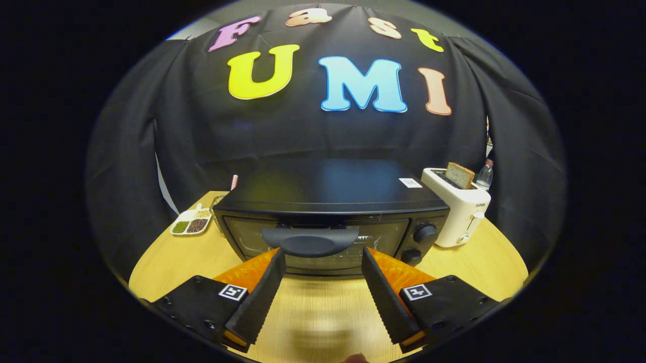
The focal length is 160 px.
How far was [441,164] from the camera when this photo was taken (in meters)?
0.663

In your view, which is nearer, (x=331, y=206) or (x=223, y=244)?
(x=331, y=206)

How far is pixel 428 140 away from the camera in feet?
2.088

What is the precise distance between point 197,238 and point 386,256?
0.369 m

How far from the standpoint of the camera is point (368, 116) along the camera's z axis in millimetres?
591

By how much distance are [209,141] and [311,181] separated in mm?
681

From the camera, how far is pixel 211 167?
24.78 inches

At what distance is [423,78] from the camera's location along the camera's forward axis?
499 mm

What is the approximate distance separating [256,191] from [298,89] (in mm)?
563

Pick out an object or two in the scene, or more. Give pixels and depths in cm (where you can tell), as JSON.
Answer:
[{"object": "toaster oven", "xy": [331, 217], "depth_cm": 14.8}, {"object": "wooden table", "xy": [323, 313]}]

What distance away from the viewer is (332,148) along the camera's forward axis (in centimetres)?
64.2

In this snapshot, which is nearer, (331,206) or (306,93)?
(331,206)

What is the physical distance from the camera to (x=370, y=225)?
6.00 inches

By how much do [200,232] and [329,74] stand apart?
2.422ft

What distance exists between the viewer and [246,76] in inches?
18.76

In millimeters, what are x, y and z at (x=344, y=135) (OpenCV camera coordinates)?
(69, -225, 622)

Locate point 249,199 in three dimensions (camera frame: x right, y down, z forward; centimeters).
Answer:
(-8.8, 1.9, 16.7)

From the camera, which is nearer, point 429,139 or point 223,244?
point 223,244
